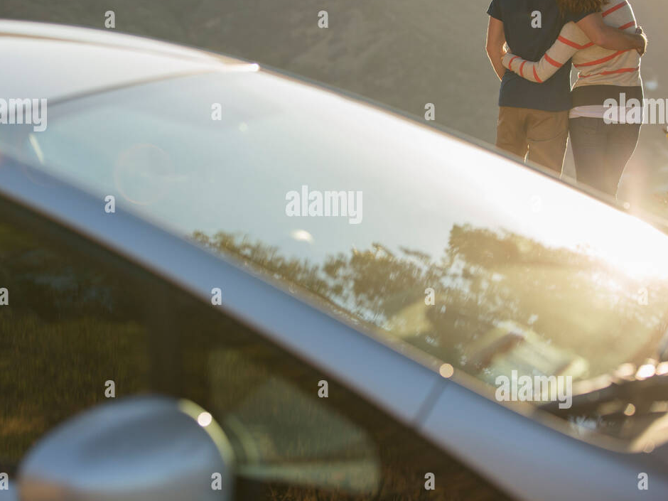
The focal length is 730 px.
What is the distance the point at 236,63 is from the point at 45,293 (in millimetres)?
1095

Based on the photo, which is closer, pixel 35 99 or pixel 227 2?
pixel 35 99

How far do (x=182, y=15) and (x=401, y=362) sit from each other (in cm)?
2578

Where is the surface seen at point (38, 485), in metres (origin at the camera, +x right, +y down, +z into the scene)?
(-0.40, 0.32, 0.99)

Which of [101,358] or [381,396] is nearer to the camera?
[381,396]

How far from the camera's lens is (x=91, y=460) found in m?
0.99

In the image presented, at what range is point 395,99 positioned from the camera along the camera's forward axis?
2094 cm

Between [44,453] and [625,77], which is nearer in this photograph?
[44,453]

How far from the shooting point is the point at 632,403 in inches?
49.0

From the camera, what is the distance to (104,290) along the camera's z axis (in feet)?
4.11

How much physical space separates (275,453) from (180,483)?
247mm

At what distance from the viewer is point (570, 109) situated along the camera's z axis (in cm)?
367

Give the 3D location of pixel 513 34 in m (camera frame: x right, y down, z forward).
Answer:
(0.90, -1.08, 3.66)

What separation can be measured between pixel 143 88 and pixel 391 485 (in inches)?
41.4

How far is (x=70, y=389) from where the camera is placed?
1381 mm

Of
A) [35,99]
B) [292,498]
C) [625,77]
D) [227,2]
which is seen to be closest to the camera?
[292,498]

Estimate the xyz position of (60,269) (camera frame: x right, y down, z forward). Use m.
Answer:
(-0.48, 0.03, 1.27)

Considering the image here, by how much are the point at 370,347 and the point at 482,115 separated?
64.3 feet

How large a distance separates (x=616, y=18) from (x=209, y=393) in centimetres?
288

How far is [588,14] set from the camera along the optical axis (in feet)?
10.9

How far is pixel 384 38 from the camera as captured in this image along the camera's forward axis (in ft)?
79.7

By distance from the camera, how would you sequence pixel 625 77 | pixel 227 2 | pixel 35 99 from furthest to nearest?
pixel 227 2
pixel 625 77
pixel 35 99

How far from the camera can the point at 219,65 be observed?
2118mm
